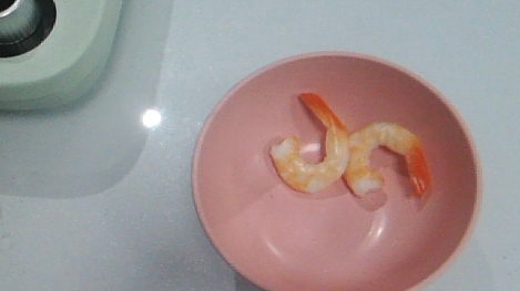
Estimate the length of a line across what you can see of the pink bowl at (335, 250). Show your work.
True span ≈ 13.2 cm
Edge pixels: (200, 135), (472, 226)
Apparent span = √((472 − 200)² + (226 − 135)²) = 287 px
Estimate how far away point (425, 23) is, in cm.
35.7
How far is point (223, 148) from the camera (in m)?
0.281
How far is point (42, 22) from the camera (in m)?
0.299
